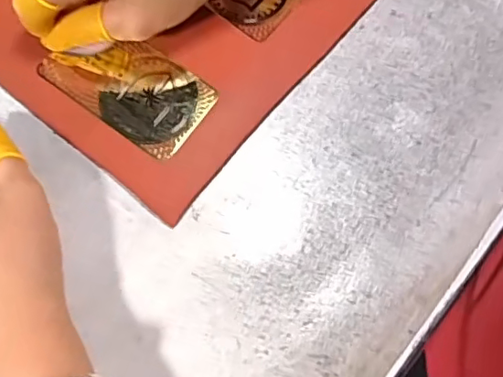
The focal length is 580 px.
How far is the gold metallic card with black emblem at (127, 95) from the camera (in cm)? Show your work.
Endpoints: (49, 52), (181, 146)
Actual size ≈ 8.5 cm
Size in pixels = √((181 − 49)² + (146 − 52)²) = 162 px
Depth = focal length × actual size / size in pixels = 580 × 8.5 / 162 = 30.4 cm
